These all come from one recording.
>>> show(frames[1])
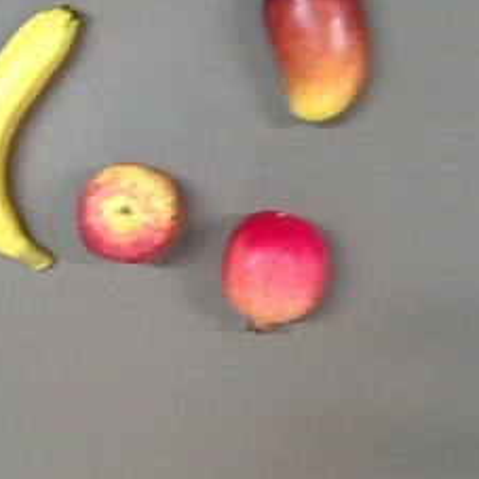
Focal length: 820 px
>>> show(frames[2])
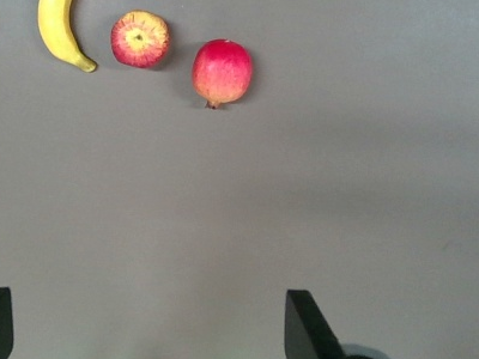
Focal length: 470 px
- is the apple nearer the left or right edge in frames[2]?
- Left
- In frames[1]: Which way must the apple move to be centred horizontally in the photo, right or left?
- Right
